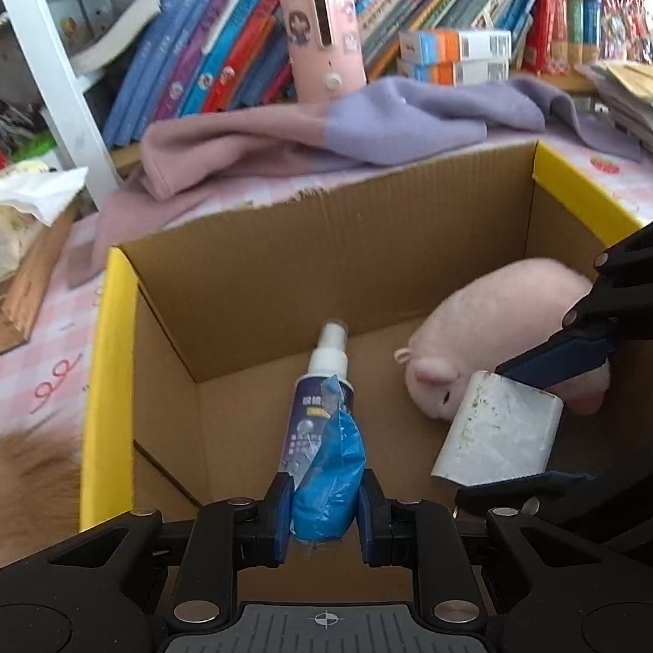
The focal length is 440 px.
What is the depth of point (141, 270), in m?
0.209
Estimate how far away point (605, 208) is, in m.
0.170
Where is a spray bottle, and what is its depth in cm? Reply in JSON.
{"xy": [328, 359], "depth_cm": 24.6}
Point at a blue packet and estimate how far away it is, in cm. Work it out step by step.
Position in the image: (325, 499)
Opposite edges: (315, 542), (348, 410)
Size in pixels = √((348 − 315)² + (542 − 410)²) = 136 px
True size ≈ 4.3 cm
Distance = focal length × true size ÷ size in pixels = 440 × 4.3 ÷ 136 = 13.9 cm
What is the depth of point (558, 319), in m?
0.176
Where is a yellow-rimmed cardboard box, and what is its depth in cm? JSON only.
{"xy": [213, 311], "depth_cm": 24.1}
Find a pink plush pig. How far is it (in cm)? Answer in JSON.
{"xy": [516, 306], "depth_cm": 18.4}
